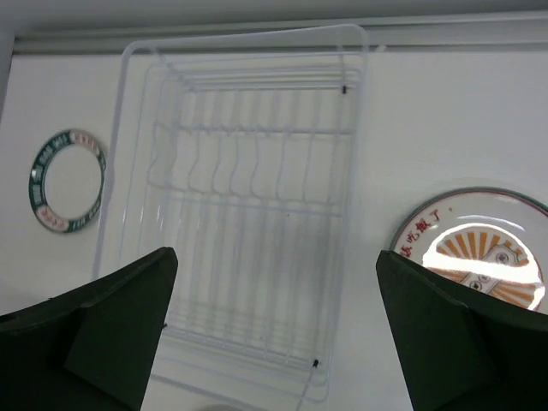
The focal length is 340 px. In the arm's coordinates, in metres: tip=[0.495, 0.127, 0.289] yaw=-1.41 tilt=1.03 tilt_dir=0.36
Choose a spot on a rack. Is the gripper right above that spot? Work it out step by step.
Rack: at (346, 171)
Where the gripper would land: (351, 257)
Error right in the image ≈ -0.001 m
Error up in the image ≈ 0.111 m
Image right, in the arm's axes = (cos(yaw), sin(yaw)) = (cos(-1.41), sin(-1.41)) = (0.160, -0.987)
Image up, in the arm's axes = (-sin(yaw), cos(yaw)) = (0.987, 0.160)
Move = error right × image right + error up × image up = -0.001 × (0.160, -0.987) + 0.111 × (0.987, 0.160) = (0.109, 0.019) m
Target = tip + move = (0.495, 0.127) + (0.109, 0.019) = (0.604, 0.146) m
Length of the move = √(0.109² + 0.019²) = 0.111 m
Lined up (within 0.02 m)? 0.111 ≥ 0.02, so no
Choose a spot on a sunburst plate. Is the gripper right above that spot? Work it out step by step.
Sunburst plate: at (479, 248)
Where the gripper would land: (351, 257)
Error right in the image ≈ 0.147 m
Error up in the image ≈ 0.008 m
Image right, in the arm's axes = (cos(yaw), sin(yaw)) = (cos(-1.41), sin(-1.41)) = (0.160, -0.987)
Image up, in the arm's axes = (-sin(yaw), cos(yaw)) = (0.987, 0.160)
Move = error right × image right + error up × image up = 0.147 × (0.160, -0.987) + 0.008 × (0.987, 0.160) = (0.031, -0.144) m
Target = tip + move = (0.495, 0.127) + (0.031, -0.144) = (0.526, -0.017) m
Length of the move = √(0.031² + (-0.144)²) = 0.147 m
Lined up (within 0.02 m)? 0.147 ≥ 0.02, so no
